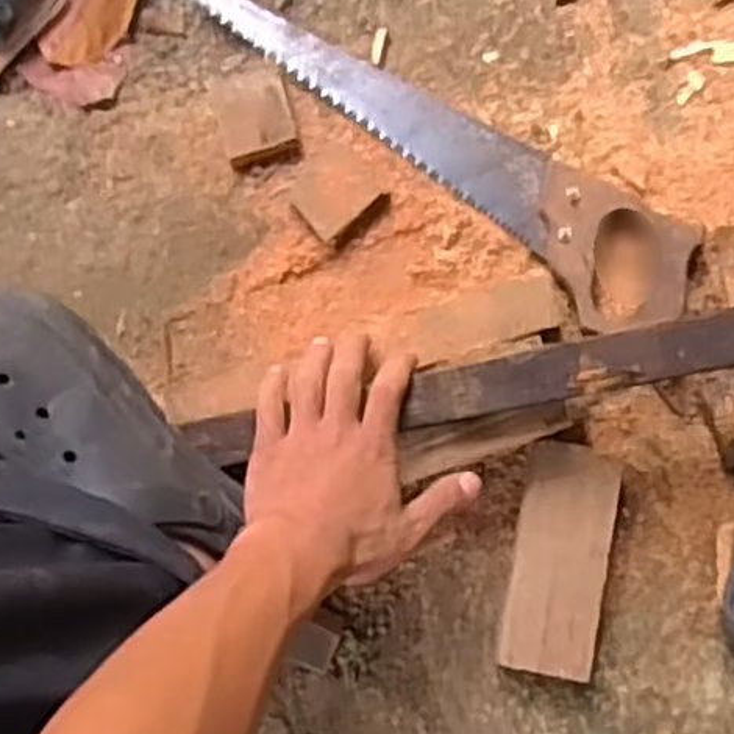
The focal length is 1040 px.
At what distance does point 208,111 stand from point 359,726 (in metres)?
0.448

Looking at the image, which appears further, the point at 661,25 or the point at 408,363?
the point at 661,25

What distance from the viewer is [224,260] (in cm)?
74.7

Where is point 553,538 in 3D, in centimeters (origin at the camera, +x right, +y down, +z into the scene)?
(12.2, 11.1, 67.3)

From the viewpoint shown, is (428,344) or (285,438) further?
(428,344)

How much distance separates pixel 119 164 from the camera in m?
0.757

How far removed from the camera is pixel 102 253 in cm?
75.2

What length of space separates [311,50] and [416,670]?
1.442 ft

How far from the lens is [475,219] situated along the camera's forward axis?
0.725 metres

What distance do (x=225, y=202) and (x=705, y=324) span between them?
0.345m

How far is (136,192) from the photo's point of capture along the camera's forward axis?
754 millimetres

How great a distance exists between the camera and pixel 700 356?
592 millimetres

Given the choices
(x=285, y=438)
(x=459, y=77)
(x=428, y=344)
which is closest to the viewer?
(x=285, y=438)

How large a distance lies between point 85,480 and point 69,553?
5.7 cm

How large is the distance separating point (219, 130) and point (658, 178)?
0.311 m

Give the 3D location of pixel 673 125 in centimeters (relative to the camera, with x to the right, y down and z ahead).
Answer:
(21.4, -16.8, 72.4)

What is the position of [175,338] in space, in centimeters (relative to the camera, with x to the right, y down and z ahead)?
(-13.5, -2.0, 74.1)

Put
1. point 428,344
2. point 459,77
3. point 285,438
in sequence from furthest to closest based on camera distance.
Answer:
point 459,77, point 428,344, point 285,438

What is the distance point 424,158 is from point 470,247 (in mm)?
71

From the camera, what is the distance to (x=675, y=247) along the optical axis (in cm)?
69.1

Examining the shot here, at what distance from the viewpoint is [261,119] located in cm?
73.0

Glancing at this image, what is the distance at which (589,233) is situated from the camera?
704 mm
